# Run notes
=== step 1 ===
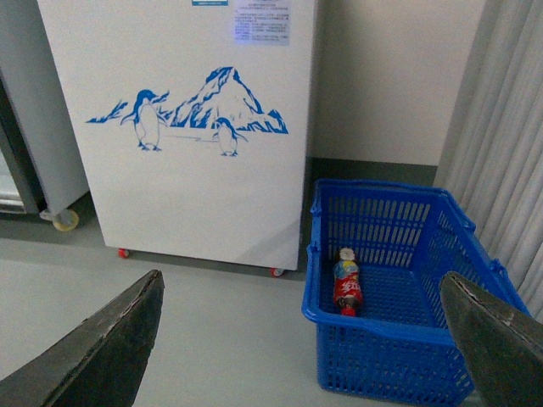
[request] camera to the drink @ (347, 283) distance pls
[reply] approximately 79.6 cm
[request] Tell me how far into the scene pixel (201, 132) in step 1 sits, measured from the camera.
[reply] approximately 68.9 cm
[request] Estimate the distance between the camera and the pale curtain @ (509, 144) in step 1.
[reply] approximately 68.2 cm
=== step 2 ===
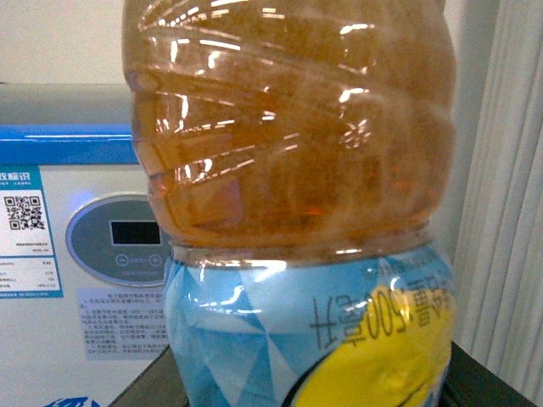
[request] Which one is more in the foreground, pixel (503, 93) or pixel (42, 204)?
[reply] pixel (42, 204)
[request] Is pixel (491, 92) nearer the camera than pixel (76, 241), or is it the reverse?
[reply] pixel (76, 241)
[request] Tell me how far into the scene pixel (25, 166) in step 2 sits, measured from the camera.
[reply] approximately 24.2 cm
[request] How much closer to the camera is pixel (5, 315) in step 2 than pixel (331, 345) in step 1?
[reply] 28.0 cm
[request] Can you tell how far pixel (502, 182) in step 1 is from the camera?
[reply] approximately 72.3 cm
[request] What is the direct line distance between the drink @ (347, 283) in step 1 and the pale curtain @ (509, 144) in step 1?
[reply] approximately 44.8 cm
